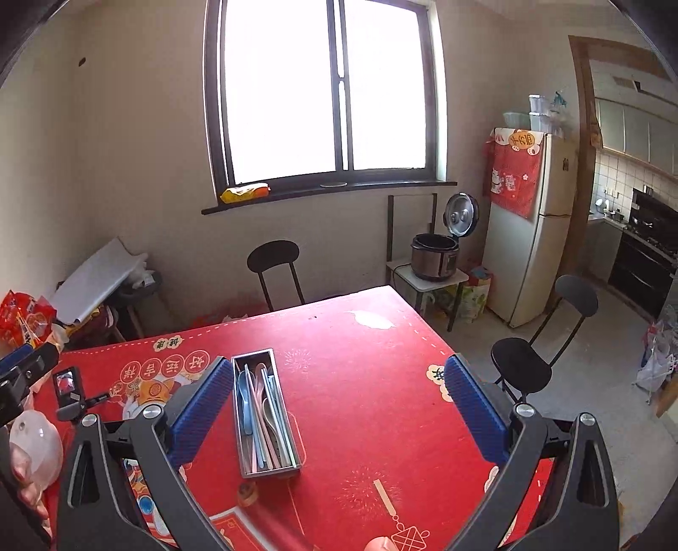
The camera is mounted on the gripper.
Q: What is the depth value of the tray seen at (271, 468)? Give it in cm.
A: The camera is 34.6 cm from the tray seen at (271, 468).
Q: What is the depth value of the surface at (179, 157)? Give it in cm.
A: The camera is 103.0 cm from the surface at (179, 157).
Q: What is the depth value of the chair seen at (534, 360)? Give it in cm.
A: The camera is 84.3 cm from the chair seen at (534, 360).
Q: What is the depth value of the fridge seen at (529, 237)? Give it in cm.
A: The camera is 132.5 cm from the fridge seen at (529, 237).
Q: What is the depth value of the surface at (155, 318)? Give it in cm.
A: The camera is 129.6 cm from the surface at (155, 318).
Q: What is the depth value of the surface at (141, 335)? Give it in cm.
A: The camera is 106.8 cm from the surface at (141, 335).
